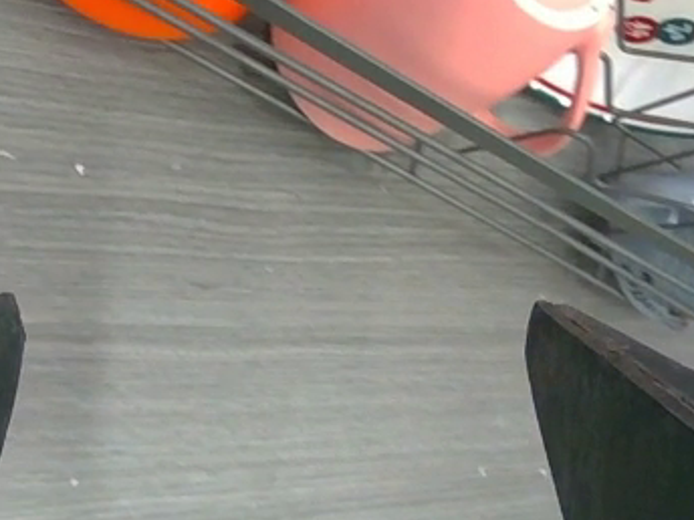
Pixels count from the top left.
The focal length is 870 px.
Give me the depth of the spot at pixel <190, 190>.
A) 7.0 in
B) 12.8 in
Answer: B
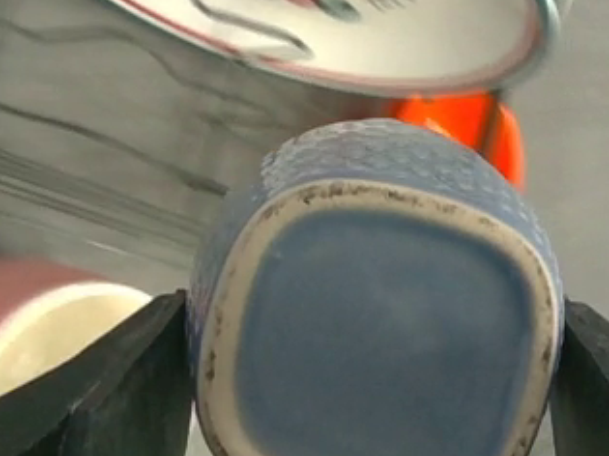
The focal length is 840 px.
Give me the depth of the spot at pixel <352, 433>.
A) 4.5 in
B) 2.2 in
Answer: A
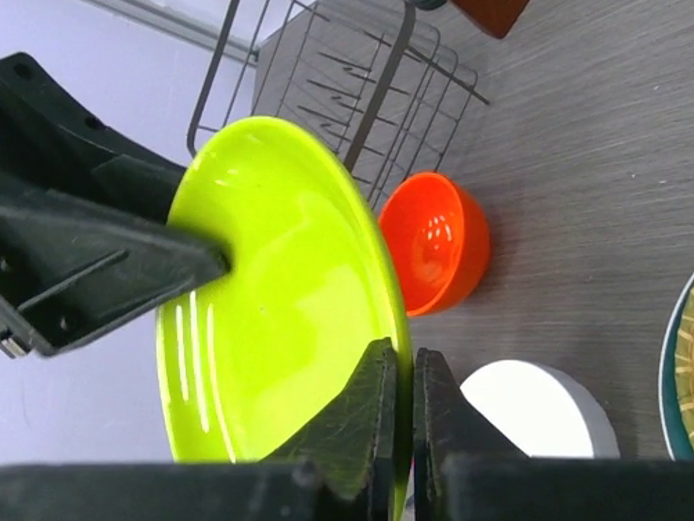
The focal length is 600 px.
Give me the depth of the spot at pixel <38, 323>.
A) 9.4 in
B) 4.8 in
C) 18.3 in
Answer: A
